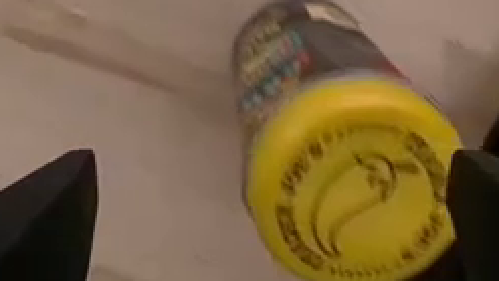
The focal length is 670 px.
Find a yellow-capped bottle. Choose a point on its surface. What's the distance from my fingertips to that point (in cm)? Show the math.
Where the fingertips would meet: at (283, 178), depth: about 10.9 cm
Yellow-capped bottle: at (346, 176), depth: about 15.4 cm
Forward = object depth - fingertip depth = 15.4 - 10.9 = 4.5 cm
Right of the fingertips: about 1.9 cm
Down from the fingertips: about 0.7 cm
Straight-line distance = sqrt(forward^2 + right^2 + down^2) = sqrt(4.5^2 + 1.9^2 + 0.7^2) = 4.9 cm
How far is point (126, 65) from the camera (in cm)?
26.1
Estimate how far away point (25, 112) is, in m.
0.268
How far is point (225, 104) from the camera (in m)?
0.264
